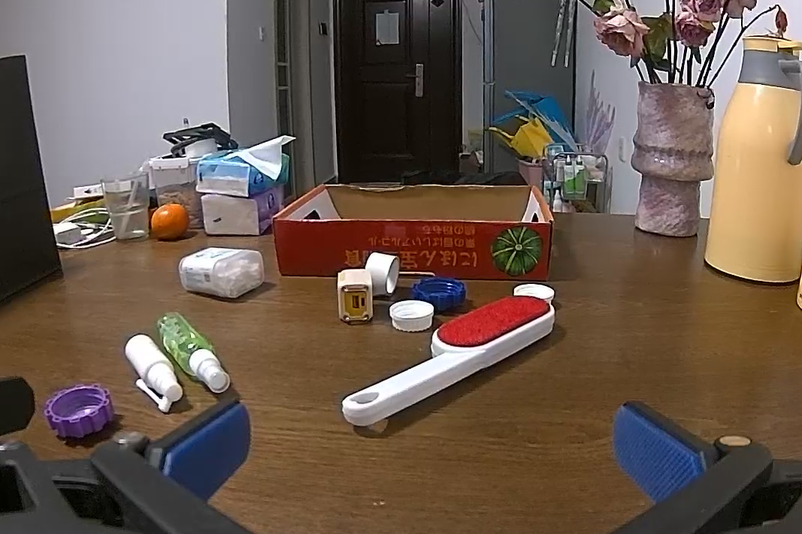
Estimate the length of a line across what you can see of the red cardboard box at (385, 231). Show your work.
Real span ≈ 32.7 cm
Edge pixels: (273, 230), (553, 233)
Apparent span = √((553 − 273)² + (233 − 230)²) = 280 px
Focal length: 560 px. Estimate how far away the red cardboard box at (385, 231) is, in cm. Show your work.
Depth = focal length × real span / apparent span = 560 × 32.7 / 280 = 65.4 cm
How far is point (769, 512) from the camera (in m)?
0.076
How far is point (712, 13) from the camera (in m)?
0.631
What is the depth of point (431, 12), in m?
4.685
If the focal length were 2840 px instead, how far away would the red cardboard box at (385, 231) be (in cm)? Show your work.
Depth = focal length × real span / apparent span = 2840 × 32.7 / 280 = 331.7 cm
